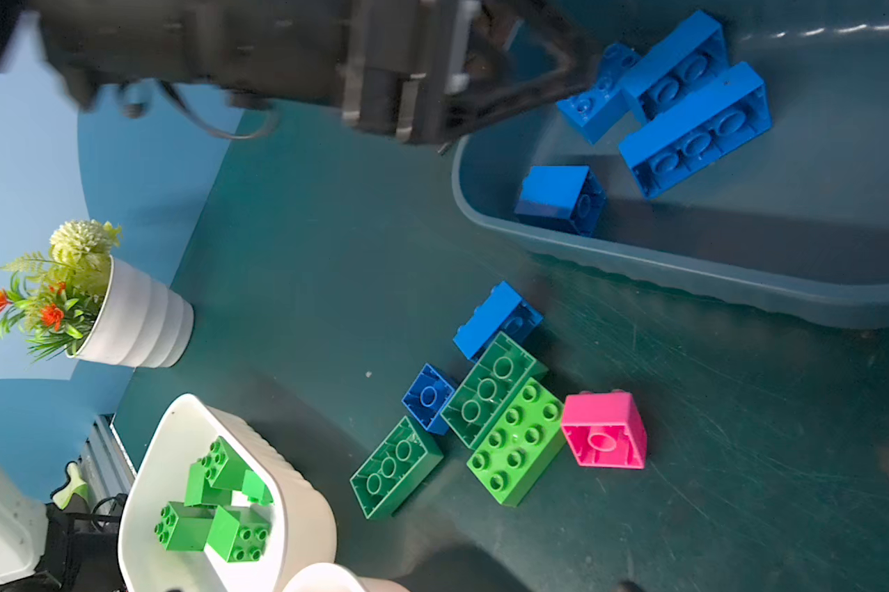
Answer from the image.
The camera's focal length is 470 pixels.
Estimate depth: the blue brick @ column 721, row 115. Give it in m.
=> 0.238 m.
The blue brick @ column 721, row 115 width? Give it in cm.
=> 3.7 cm.
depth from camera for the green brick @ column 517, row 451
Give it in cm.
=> 26.0 cm.
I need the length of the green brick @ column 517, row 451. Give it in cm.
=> 6.2 cm.
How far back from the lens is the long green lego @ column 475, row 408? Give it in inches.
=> 11.6 in.
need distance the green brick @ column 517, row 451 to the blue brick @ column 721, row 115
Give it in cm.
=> 19.3 cm.
